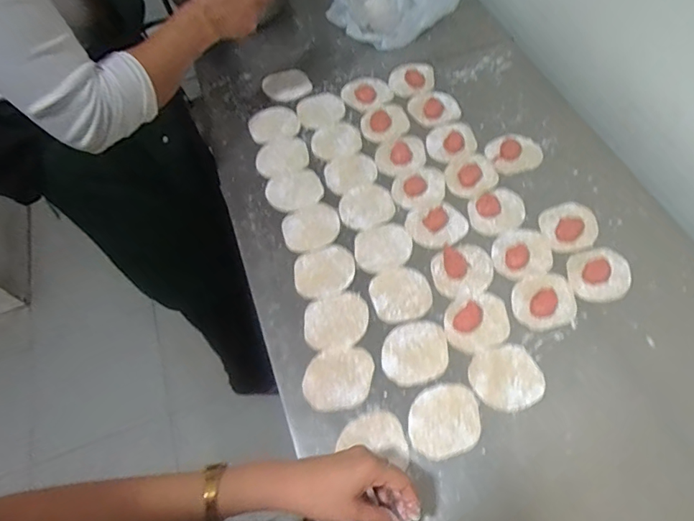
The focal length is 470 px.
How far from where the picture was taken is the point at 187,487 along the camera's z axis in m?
0.390

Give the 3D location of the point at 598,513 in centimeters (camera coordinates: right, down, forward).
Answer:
(26.4, 26.7, 44.6)

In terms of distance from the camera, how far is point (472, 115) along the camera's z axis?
2.678ft

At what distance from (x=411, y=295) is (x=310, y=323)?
14.2 cm

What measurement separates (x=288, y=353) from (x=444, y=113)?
19.65 inches

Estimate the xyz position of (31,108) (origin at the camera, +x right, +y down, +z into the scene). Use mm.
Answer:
(-362, -174, 604)

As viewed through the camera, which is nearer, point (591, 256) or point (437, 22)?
point (591, 256)

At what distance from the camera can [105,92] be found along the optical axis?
60.2 centimetres

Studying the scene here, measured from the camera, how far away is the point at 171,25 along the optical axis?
0.691m

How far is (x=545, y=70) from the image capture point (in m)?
0.836

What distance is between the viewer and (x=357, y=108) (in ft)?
2.820

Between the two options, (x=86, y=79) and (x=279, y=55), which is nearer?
(x=86, y=79)

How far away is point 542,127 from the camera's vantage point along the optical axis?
2.545 feet

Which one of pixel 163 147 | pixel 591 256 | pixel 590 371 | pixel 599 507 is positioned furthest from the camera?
pixel 163 147

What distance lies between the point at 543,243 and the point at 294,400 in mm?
409

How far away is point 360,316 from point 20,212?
132.1 centimetres

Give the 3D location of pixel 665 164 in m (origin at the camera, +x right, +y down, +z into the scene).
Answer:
(0.471, -0.142, 0.650)

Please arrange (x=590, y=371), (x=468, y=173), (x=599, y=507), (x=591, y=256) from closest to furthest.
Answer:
(x=599, y=507) → (x=590, y=371) → (x=591, y=256) → (x=468, y=173)

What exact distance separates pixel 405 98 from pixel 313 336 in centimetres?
48.1

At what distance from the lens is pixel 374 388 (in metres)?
0.568

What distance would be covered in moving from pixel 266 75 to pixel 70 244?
39.89 inches

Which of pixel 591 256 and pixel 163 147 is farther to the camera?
pixel 163 147

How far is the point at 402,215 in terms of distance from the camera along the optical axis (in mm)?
719
